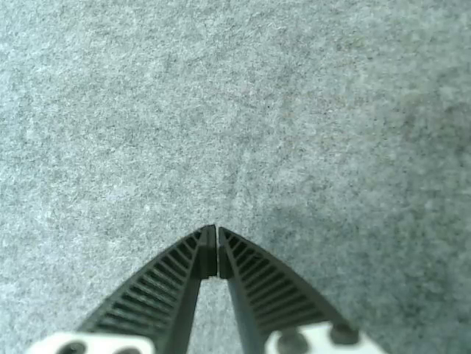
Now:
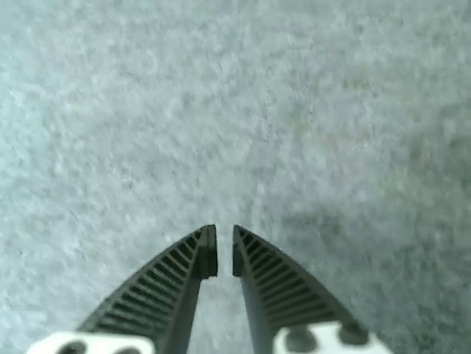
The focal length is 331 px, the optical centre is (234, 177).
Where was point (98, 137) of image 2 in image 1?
[72, 101]
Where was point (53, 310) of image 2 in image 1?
[25, 283]
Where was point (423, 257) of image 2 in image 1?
[414, 227]
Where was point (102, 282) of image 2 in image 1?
[77, 255]
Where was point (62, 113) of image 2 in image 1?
[33, 77]
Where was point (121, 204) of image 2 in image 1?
[97, 173]
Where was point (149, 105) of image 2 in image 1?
[128, 67]
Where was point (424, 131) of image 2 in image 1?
[419, 97]
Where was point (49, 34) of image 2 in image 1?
out of view
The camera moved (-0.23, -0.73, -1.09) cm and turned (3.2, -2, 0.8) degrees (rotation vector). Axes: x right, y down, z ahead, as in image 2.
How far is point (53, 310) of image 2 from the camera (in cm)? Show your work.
Match in image 1: (25, 283)
Lens distortion: small
Corrected for the turn = (25, 283) rotated by (-3.2, 2, -0.8) degrees = (39, 304)
Parallax in x = 39 - 53 = -14 px
Pixels from centre = 39 - 234 = -195 px
Depth = (focal length * move right - pixels from centre * move ahead) / parallax = (331 * (-0.23) - (-195) * (-1.09)) / (-14) = (-76.13 - 212.55) / (-14) = -288.68 / (-14) = 20.6 cm
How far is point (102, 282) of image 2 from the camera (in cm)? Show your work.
Match in image 1: (77, 255)
Lens distortion: small
Corrected for the turn = (77, 255) rotated by (-3.2, 2, -0.8) degrees = (90, 276)
Parallax in x = 90 - 102 = -12 px
Pixels from centre = 90 - 234 = -144 px
Depth = (focal length * move right - pixels from centre * move ahead) / parallax = (331 * (-0.23) - (-144) * (-1.09)) / (-12) = (-76.13 - 156.96) / (-12) = -233.09 / (-12) = 19.4 cm
